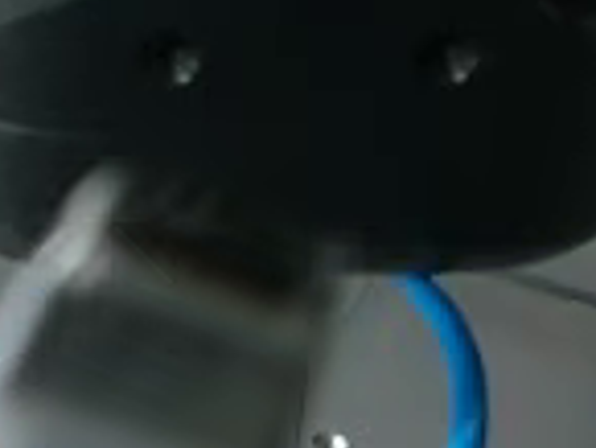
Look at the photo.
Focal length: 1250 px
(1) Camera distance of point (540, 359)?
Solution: about 287 millimeters
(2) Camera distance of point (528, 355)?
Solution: about 286 millimeters
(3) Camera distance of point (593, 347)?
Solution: about 295 millimeters
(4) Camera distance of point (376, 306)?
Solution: about 282 millimeters
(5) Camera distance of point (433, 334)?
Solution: about 281 millimeters
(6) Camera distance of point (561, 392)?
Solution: about 280 millimeters
